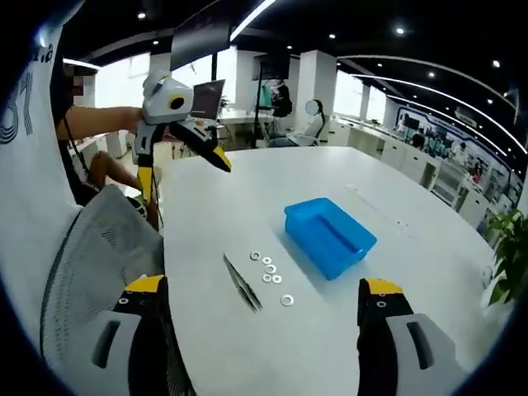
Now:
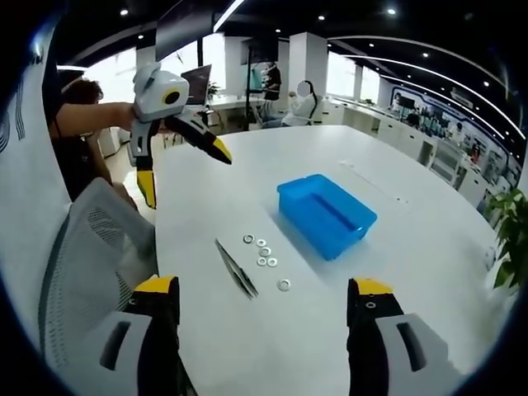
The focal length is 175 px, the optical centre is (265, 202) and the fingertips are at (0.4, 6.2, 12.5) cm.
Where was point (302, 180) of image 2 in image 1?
[308, 202]
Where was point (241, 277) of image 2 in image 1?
[247, 292]
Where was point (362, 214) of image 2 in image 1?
[363, 237]
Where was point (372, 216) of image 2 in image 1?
[372, 239]
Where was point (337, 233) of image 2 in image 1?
[339, 254]
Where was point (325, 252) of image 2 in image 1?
[327, 272]
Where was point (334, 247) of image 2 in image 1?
[335, 267]
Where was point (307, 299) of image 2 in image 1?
[308, 314]
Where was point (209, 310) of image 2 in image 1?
[215, 321]
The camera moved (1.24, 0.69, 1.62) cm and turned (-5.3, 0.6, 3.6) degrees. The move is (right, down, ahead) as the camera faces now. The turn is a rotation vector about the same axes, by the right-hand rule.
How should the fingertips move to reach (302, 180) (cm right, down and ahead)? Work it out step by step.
Match in image 1: (308, 202)
Lens distortion: small
Corrected for the turn = (308, 202) rotated by (5.3, -0.6, -3.6) degrees = (306, 183)
Parallax in x = 306 − 302 = 4 px, too small to triangulate
Depth by eye ≈ 35.8 cm
Right of the camera ≈ 7.7 cm
Down from the camera ≈ -4.6 cm
From the fingertips = (right, down, depth) − fingertips = (7.7, -4.6, 35.8) − (0.4, 6.2, 12.5) = (7.3, -10.8, 23.3) cm
Between the fingers? no
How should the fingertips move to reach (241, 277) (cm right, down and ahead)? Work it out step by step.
Match in image 1: (247, 292)
Lens distortion: small
Corrected for the turn = (247, 292) rotated by (5.3, -0.6, -3.6) degrees = (251, 273)
Parallax in x = 251 − 241 = 10 px
Pixels from centre = 251 − 265 = -14 px
Depth = (focal length × move right − pixels from centre × move ahead) / parallax = (175 × 1.24 − (-14) × 1.62) / 10 = (217 − (-22.68)) / 10 = 239.68 / 10 = 24.0 cm
Right of the camera ≈ -3.6 cm
Down from the camera ≈ 11.2 cm
From the fingertips = (right, down, depth) − fingertips = (-3.6, 11.2, 24.0) − (0.4, 6.2, 12.5) = (-4.0, 5.0, 11.5) cm
Between the fingers? no
